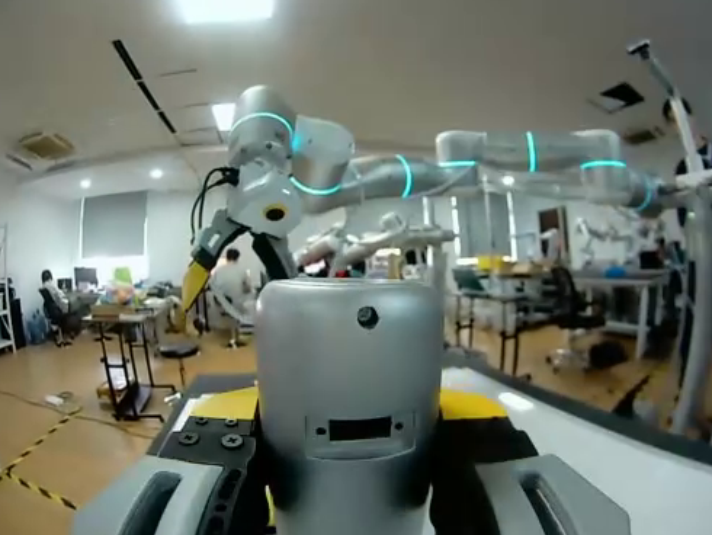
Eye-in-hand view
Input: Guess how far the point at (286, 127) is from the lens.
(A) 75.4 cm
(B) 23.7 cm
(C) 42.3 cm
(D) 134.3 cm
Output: C
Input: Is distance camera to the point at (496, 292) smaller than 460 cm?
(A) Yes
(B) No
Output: A
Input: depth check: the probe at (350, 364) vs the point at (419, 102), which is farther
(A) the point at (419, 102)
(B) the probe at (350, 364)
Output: A
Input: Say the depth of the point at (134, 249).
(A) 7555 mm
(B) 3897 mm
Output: B
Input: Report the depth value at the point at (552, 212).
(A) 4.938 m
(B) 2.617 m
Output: A
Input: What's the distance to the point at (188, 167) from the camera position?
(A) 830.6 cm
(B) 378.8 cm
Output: B
